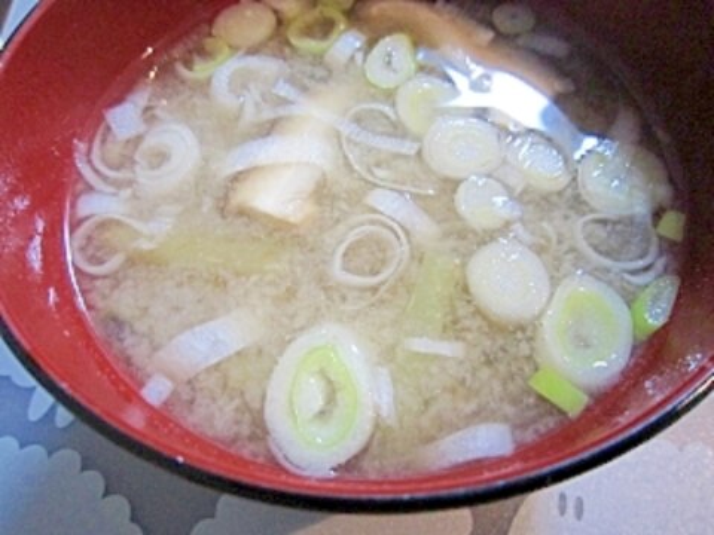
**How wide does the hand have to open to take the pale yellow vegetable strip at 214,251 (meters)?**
0.006 m

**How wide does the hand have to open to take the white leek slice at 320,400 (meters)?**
0.017 m

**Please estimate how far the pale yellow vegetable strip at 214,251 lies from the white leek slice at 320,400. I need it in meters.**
0.036 m

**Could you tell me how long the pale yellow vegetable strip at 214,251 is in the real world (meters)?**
0.025 m

